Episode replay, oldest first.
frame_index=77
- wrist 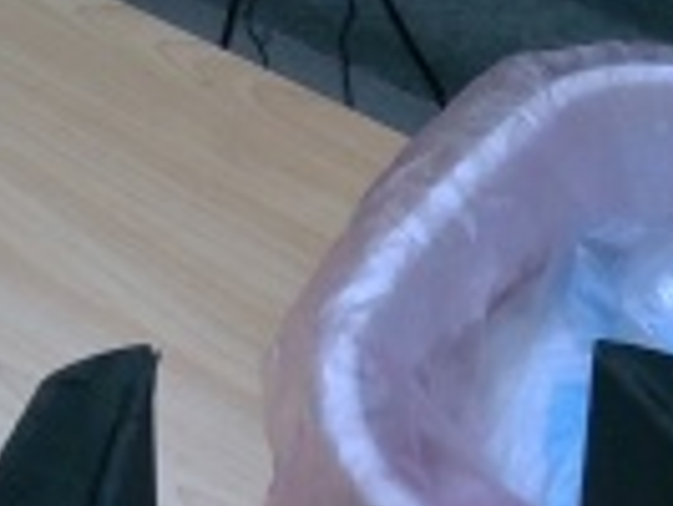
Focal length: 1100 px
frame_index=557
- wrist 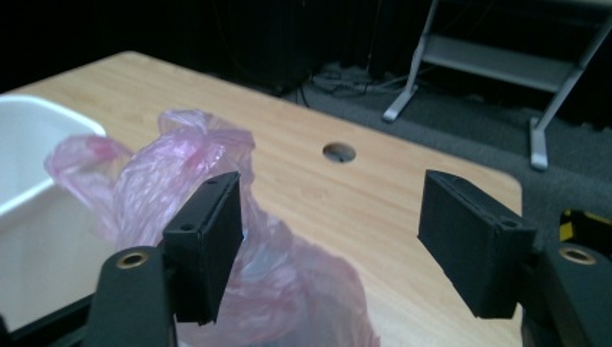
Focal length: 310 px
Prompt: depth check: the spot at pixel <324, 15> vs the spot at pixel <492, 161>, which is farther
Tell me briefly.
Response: The spot at pixel <324, 15> is the more distant one.

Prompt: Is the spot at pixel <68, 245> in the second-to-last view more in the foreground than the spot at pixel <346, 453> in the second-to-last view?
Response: no

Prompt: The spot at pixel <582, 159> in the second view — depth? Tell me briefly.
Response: The depth is 166.6 centimetres.

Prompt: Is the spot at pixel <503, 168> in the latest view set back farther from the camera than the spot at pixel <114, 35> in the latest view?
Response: yes

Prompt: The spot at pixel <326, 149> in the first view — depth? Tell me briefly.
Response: Depth: 43.6 centimetres.

